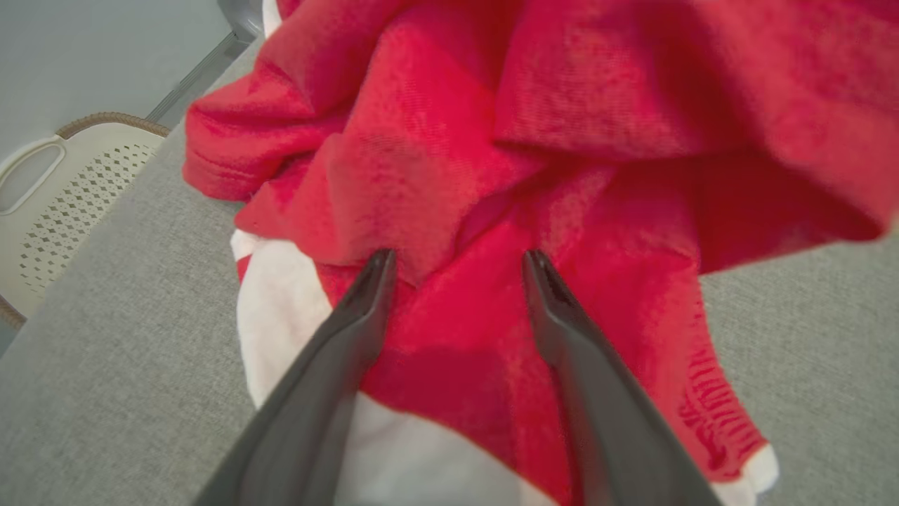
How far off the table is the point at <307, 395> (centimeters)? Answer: 6.5 centimetres
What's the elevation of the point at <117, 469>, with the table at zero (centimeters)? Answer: 0.0 centimetres
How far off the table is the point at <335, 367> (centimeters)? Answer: 6.0 centimetres
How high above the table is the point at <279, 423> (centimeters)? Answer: 6.8 centimetres
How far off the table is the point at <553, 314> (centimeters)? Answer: 5.1 centimetres
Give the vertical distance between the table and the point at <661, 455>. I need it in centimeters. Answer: 7.1 centimetres
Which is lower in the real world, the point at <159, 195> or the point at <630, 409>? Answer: the point at <159, 195>
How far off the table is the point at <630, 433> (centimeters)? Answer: 6.8 centimetres
